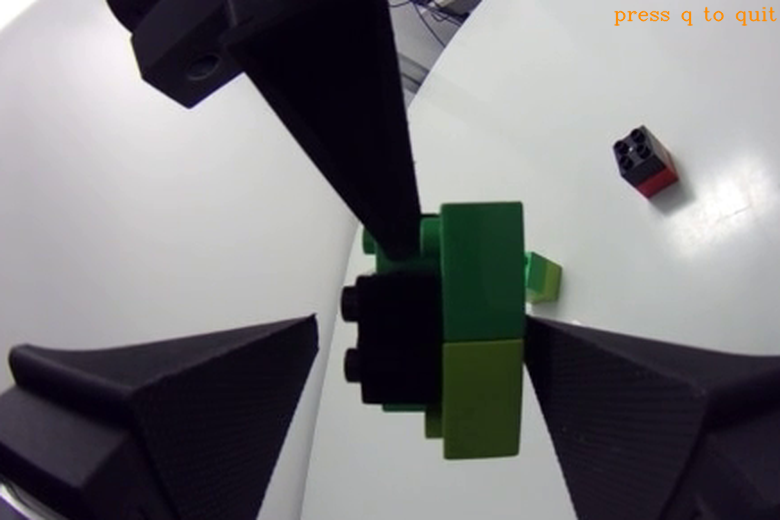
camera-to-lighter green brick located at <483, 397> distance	3.4 in
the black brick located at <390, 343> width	0.7 in
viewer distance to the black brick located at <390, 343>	3.5 in
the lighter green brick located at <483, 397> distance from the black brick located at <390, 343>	1.0 in
